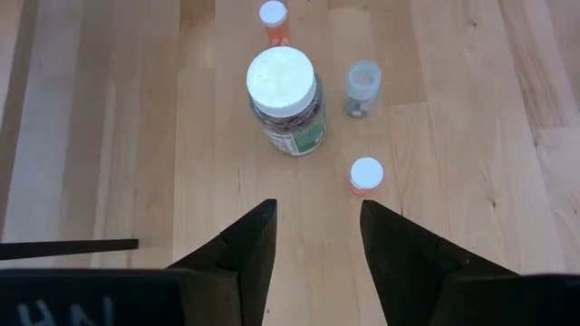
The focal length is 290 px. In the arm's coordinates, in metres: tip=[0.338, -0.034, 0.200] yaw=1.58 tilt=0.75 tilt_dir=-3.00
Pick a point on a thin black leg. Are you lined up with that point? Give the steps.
Thin black leg: pixel (19, 250)
Where the gripper would land, going straight down: (329, 261)
Offset right in the image: about -0.200 m
Offset up in the image: about -0.001 m
Image right, in the arm's axes = (cos(yaw), sin(yaw)) = (cos(1.58), sin(1.58)) = (-0.009, 1.000)
Image up, in the arm's axes = (-sin(yaw), cos(yaw)) = (-1.000, -0.009)
Move = offset right * image right + offset up * image up = -0.200 * (-0.009, 1.000) + (-0.001) * (-1.000, -0.009) = (0.003, -0.200) m
Target = tip + move = (0.338, -0.034) + (0.003, -0.200) = (0.341, -0.234) m
Distance to move = sqrt(0.003^2 + (-0.200)^2) = 0.200 m
Lined up (within 0.02 m)? 0.200 >= 0.02, so no
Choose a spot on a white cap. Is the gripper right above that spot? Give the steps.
White cap: pixel (281, 81)
Where the gripper would land, going straight down: (329, 261)
Offset right in the image: about -0.026 m
Offset up in the image: about 0.112 m
Image right, in the arm's axes = (cos(yaw), sin(yaw)) = (cos(1.58), sin(1.58)) = (-0.009, 1.000)
Image up, in the arm's axes = (-sin(yaw), cos(yaw)) = (-1.000, -0.009)
Move = offset right * image right + offset up * image up = -0.026 * (-0.009, 1.000) + 0.112 * (-1.000, -0.009) = (-0.112, -0.027) m
Target = tip + move = (0.338, -0.034) + (-0.112, -0.027) = (0.226, -0.061) m
Distance to move = sqrt((-0.112)^2 + (-0.027)^2) = 0.115 m
Lined up (within 0.02 m)? 0.115 >= 0.02, so no
